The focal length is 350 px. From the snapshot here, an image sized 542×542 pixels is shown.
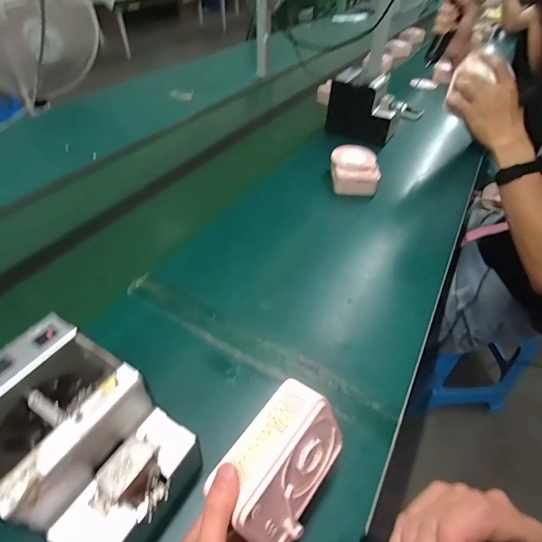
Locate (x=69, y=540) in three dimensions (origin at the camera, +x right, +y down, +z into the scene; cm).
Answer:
(-16.0, 21.4, 27.6)

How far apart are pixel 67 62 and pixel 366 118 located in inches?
39.07

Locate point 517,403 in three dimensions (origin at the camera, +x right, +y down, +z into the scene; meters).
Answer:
(0.784, 0.421, 1.108)

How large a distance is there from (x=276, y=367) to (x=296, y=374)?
0.096 feet

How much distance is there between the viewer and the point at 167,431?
33.9 cm

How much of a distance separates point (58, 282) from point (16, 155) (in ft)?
2.36

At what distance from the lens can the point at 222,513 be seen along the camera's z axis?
25.7 cm

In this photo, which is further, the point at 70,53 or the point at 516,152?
the point at 70,53

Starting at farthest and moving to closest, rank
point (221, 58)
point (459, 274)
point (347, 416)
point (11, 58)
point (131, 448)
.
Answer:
point (221, 58), point (11, 58), point (459, 274), point (347, 416), point (131, 448)

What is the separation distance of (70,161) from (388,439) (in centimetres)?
137.5

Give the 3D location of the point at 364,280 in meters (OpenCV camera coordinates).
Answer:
(0.243, 0.025, 0.902)

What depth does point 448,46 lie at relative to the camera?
818mm

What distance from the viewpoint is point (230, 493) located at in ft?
0.87

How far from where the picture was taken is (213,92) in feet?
4.51

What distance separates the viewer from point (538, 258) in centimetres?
59.6

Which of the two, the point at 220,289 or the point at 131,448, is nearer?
the point at 131,448

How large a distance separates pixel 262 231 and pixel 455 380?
0.97 meters

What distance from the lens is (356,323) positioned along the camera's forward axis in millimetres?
888

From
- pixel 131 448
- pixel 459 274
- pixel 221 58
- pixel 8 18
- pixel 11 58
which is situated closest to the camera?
pixel 131 448

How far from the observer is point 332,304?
2.965 feet

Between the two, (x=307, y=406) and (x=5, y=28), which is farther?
(x=5, y=28)

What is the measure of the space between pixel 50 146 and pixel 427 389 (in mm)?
1561

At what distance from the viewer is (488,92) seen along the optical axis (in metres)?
0.57
